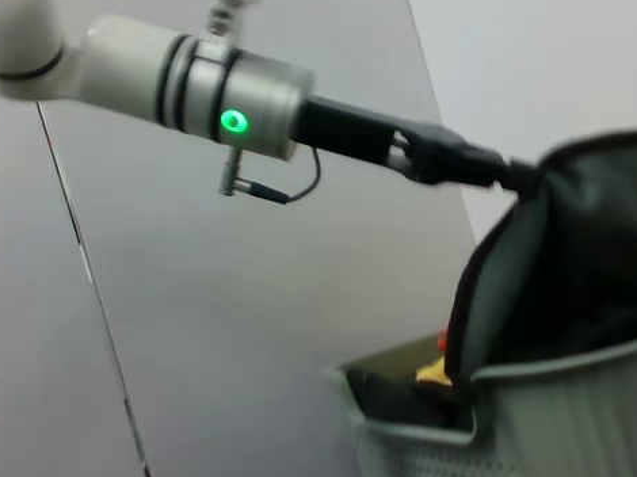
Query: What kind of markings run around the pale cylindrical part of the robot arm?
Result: Dark bands
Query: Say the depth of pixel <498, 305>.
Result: Around 45.0 cm
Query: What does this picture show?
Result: A tilted, blurry view shows a white and black robot arm with a glowing green light reaching toward a grey container with a dark interior, against pale panels.
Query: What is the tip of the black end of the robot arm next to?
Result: The dark upper edge of the grey container
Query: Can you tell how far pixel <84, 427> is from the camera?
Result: Around 71.6 cm
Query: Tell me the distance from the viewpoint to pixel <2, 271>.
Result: Around 71.4 cm
